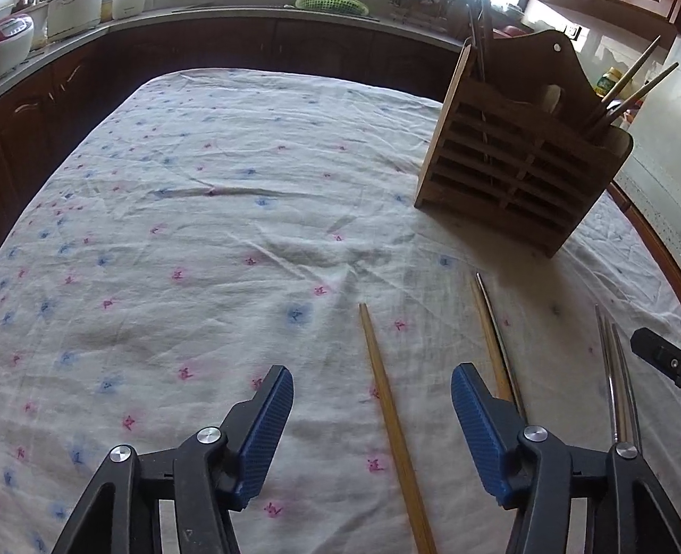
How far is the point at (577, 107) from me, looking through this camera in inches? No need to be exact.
8 in.
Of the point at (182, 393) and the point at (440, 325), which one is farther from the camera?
The point at (440, 325).
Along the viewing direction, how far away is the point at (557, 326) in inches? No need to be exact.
8 in.
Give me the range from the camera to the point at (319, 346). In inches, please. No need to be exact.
7 in.
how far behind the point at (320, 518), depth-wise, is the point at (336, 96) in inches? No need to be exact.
11 in.
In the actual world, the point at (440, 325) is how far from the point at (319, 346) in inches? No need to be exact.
3 in.
